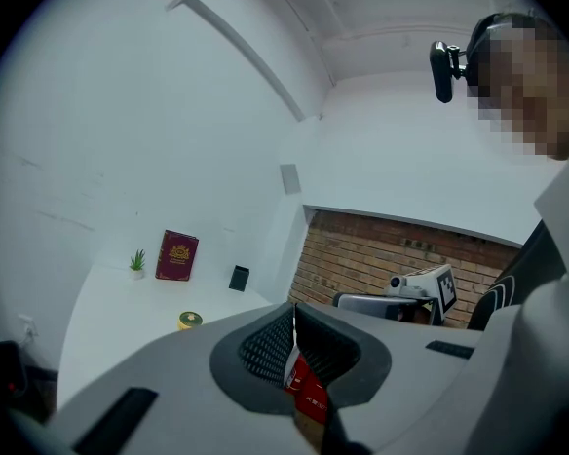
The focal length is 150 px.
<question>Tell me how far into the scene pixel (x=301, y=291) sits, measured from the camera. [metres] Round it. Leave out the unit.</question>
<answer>1.05</answer>
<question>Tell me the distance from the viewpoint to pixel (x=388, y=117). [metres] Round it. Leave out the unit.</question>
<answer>0.86</answer>
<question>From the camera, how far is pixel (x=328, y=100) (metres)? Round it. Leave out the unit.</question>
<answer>1.27</answer>
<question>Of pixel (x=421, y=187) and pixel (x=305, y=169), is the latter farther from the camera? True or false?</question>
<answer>true</answer>
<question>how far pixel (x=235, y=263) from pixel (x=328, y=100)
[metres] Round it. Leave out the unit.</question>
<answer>1.82</answer>
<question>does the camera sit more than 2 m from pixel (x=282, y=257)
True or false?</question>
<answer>false</answer>
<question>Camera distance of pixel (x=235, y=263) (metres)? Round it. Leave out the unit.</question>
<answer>0.88</answer>
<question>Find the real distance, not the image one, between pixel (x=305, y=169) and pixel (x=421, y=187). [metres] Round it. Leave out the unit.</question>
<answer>0.77</answer>
